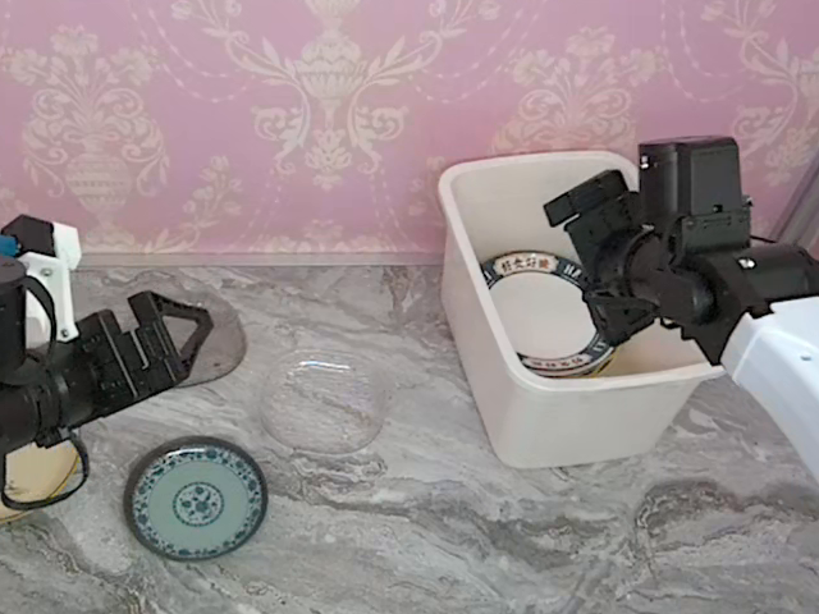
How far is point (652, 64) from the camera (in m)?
1.05
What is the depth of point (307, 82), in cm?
106.7
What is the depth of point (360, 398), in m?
1.10
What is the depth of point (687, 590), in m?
0.95
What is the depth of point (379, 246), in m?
1.27
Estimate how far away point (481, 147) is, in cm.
113.4
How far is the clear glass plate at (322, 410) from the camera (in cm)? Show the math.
True size ≈ 12.9 cm
Edges: (283, 371), (360, 448)
Size in the image = √((360 - 283)² + (448 - 371)²) = 109 px
Focal length ≈ 950 px
Distance = focal length · true size / size in the image = 950 · 12.9 / 109 = 112.4 cm
